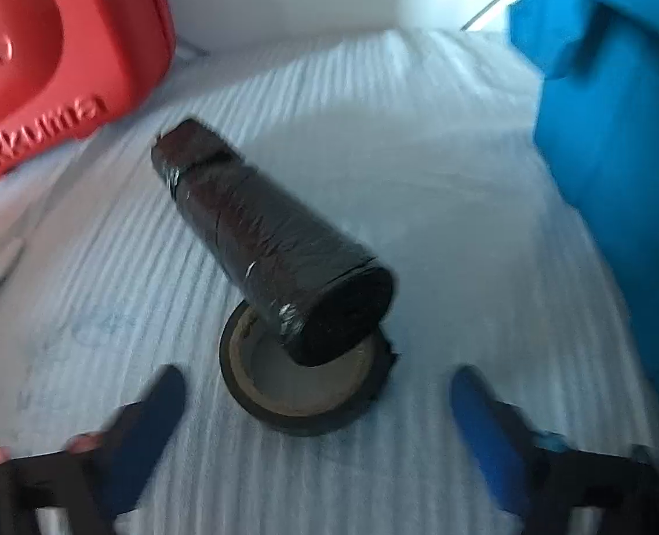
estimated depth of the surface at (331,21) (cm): 32.0
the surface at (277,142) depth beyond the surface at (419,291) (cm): 6.2
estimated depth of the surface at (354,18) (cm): 32.1
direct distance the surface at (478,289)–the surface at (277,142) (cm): 14.0
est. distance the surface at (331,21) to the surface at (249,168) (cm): 29.7
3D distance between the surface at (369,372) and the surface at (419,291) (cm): 4.7
